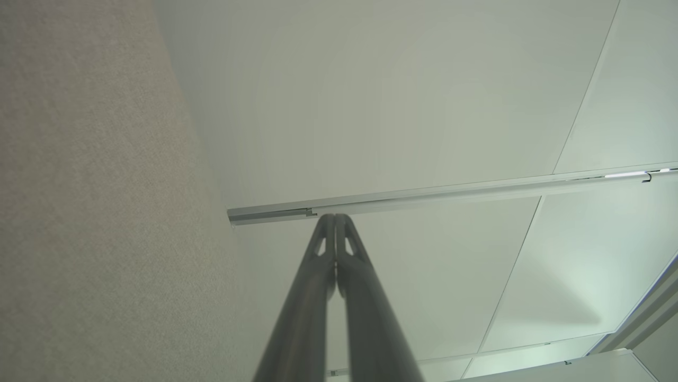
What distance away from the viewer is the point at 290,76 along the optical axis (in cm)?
56.4

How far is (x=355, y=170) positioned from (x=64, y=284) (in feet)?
2.052

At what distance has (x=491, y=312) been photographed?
1.141m

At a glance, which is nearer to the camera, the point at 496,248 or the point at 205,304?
the point at 205,304

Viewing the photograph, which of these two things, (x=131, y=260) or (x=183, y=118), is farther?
(x=183, y=118)

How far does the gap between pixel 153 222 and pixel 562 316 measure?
1.707 metres

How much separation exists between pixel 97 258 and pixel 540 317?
1.623 meters

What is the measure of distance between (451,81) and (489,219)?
483 millimetres

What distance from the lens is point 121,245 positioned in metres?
0.193

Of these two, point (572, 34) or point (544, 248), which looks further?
point (544, 248)

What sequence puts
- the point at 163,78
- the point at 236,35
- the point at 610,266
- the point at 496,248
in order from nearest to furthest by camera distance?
the point at 163,78 → the point at 236,35 → the point at 496,248 → the point at 610,266

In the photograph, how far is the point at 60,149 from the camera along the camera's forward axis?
0.154 meters

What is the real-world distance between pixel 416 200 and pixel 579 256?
775 mm

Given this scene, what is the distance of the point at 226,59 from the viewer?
52.7 cm

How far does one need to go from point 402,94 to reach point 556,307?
128.4cm

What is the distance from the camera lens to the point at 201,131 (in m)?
0.599

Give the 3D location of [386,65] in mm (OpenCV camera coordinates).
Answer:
(106, -307, 576)

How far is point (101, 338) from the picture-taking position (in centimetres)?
16.5

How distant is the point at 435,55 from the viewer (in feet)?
1.878

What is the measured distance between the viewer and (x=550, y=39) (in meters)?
0.565

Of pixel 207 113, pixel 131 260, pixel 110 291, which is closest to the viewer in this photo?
pixel 110 291

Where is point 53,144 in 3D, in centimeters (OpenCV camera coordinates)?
(-17.7, -3.6, 15.0)

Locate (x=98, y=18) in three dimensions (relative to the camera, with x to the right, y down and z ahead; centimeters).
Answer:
(-19.7, -15.0, 19.7)
